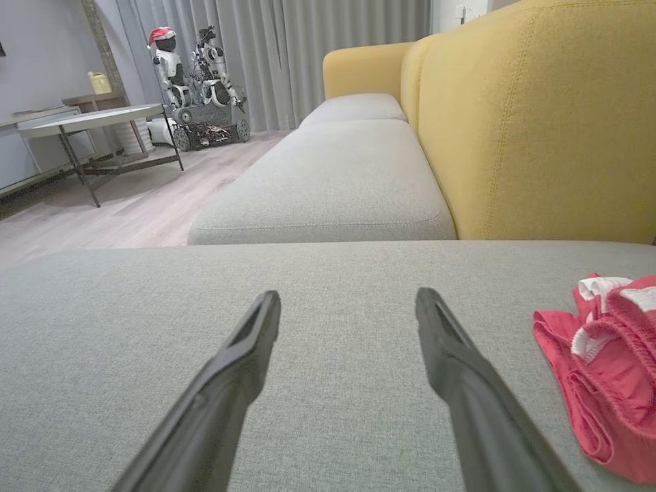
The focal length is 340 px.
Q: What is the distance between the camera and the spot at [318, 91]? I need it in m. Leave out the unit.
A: 3.58
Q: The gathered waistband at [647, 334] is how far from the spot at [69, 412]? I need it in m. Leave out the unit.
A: 0.43
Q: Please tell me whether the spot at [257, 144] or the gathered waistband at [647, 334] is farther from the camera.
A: spot at [257, 144]
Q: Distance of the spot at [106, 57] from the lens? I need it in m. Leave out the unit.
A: 3.02
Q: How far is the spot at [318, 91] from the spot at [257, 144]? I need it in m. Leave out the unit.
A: 0.93
